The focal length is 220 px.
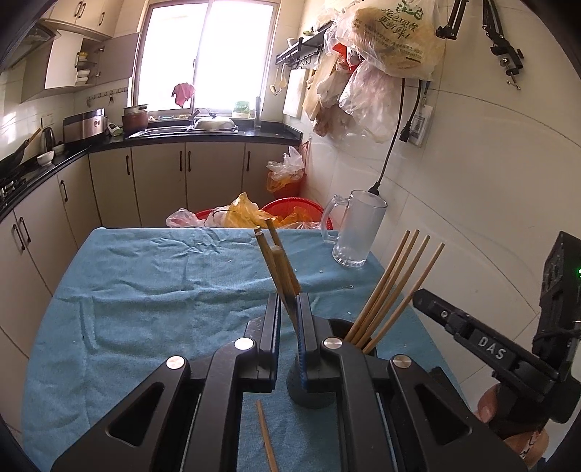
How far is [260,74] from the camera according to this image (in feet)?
4.748

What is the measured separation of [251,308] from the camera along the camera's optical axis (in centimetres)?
33.9

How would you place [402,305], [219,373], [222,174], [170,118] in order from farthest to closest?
1. [170,118]
2. [222,174]
3. [402,305]
4. [219,373]

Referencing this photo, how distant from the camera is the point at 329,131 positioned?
92.0 cm

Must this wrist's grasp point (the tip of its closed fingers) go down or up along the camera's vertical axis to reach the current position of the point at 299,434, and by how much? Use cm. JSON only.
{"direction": "down", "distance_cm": 19.0}

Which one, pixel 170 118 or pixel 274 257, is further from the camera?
pixel 170 118

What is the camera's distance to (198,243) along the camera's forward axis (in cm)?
44.5

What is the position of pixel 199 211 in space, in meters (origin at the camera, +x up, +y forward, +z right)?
(0.207, 1.405, -0.602)

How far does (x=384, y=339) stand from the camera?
12.68 inches

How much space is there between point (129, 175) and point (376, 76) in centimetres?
142.1

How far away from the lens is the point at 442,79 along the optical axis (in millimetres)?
337

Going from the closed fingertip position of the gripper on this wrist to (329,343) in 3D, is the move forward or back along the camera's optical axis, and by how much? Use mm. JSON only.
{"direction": "back", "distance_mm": 53}

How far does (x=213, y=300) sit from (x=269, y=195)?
119.8 centimetres

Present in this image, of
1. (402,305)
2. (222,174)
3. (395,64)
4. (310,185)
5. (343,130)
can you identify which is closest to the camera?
(402,305)

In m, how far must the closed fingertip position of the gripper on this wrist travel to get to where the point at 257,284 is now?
0.258

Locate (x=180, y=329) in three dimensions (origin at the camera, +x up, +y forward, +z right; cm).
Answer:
(-12.7, 27.8, -15.7)

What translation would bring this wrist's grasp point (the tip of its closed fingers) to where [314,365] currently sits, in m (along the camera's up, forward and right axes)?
(-0.009, -0.060, 0.009)

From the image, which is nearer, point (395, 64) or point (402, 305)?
point (402, 305)

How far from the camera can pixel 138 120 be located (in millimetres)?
1191

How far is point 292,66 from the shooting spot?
51.11 inches

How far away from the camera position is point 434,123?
40.5 centimetres

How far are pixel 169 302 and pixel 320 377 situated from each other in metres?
0.321

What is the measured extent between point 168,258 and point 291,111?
4.508 feet

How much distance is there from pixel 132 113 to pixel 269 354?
6.005 feet

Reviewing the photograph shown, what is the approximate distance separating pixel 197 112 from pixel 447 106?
155.7 centimetres

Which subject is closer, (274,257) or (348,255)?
(274,257)

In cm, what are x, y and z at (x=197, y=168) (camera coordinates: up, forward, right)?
(45.3, 124.0, -56.3)
